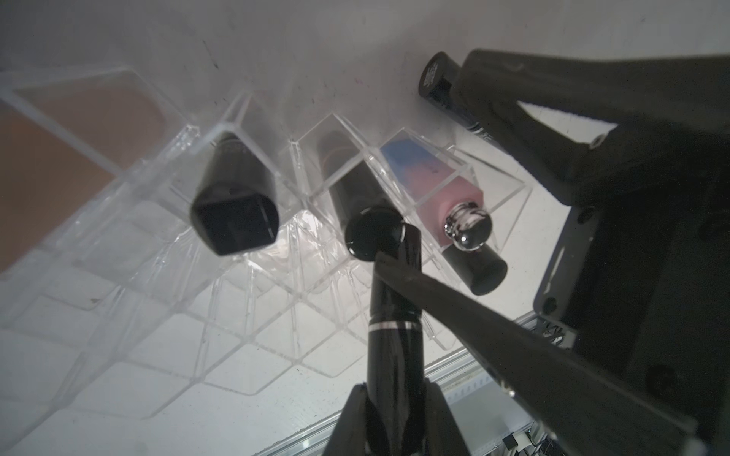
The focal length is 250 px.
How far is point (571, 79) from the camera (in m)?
0.068
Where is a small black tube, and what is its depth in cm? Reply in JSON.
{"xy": [396, 417], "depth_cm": 7.7}
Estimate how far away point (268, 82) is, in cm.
11.6
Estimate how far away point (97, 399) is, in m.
0.173
